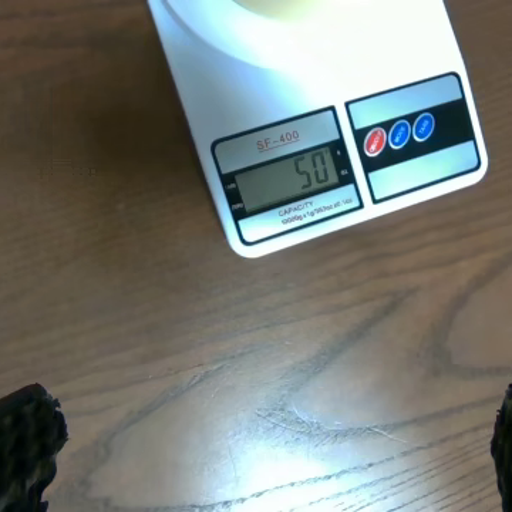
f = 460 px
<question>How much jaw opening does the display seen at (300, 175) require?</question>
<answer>0.8 inches</answer>
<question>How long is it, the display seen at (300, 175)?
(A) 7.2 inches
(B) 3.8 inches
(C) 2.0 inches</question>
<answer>C</answer>
